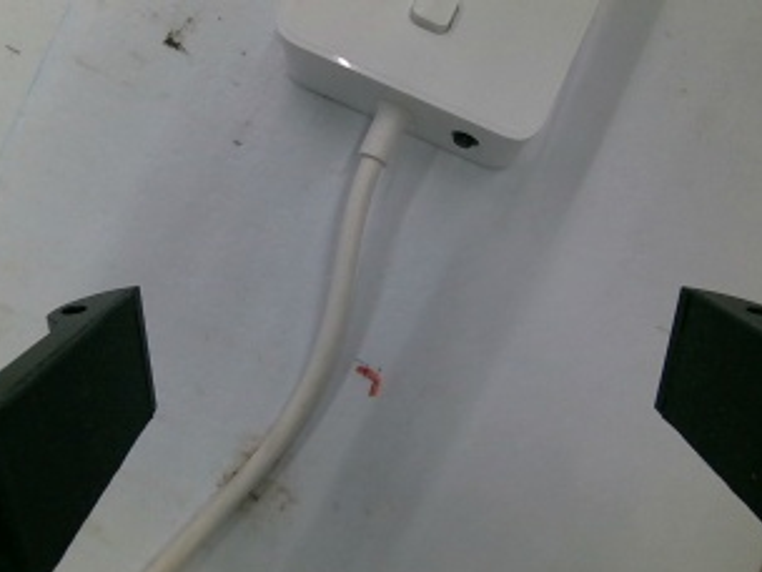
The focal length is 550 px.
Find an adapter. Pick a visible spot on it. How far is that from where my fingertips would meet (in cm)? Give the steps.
Where the fingertips would meet: pixel (402, 337), depth ≈ 11.4 cm
Adapter: pixel (459, 58), depth ≈ 15.9 cm
Ahead = object depth − fingertip depth = 15.9 − 11.4 = 4.5 cm
Right of the fingertips ≈ 2.1 cm
Down from the fingertips ≈ -7.9 cm
Distance = √(ahead² + right² + down²) = √(4.5² + 2.1² + (-7.9)²) = 9.3 cm
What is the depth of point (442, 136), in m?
0.18
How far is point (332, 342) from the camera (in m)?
0.18
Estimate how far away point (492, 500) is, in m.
0.18
